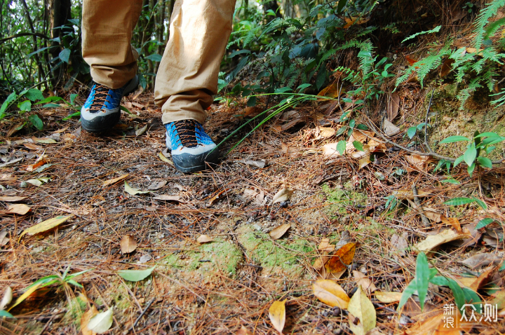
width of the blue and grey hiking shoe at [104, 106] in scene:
10 centimetres.
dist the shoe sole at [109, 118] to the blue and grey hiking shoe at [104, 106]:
3 centimetres.
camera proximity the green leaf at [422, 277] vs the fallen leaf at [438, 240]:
The green leaf.
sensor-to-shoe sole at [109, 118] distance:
89 centimetres.
